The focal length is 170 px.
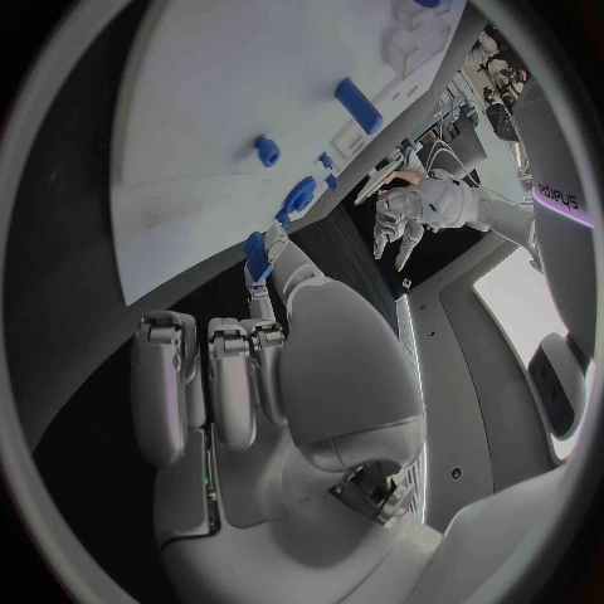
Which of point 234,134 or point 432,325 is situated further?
point 432,325

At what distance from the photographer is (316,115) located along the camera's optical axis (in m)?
0.113

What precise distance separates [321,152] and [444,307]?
8.631ft

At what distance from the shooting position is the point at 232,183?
0.123 meters

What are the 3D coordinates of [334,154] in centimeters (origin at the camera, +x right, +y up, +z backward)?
(5.6, 17.9, -21.7)

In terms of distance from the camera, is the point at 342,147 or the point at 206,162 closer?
the point at 206,162

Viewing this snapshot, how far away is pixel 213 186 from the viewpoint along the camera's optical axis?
108 mm

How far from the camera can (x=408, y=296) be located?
277.9 centimetres

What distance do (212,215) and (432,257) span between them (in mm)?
3375

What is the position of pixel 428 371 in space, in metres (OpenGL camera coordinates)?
(1.446, -0.622, -1.476)

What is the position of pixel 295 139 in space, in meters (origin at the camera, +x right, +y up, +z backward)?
(-0.002, 0.118, -0.127)

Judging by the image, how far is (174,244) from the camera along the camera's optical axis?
0.396 ft

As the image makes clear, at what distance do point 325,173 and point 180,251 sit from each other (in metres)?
0.251

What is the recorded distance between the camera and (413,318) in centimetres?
226.8

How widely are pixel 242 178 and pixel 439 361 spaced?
7.093 ft

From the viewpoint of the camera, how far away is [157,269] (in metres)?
0.124

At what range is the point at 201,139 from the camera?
67mm

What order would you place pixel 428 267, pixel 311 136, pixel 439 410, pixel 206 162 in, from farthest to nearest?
pixel 428 267 > pixel 439 410 > pixel 311 136 > pixel 206 162

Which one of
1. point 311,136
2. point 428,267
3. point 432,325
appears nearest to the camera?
point 311,136

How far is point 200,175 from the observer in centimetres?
8.9

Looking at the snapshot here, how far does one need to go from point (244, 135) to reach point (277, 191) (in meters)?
0.117

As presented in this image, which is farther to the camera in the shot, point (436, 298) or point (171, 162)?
point (436, 298)

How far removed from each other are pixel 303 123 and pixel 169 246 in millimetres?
142
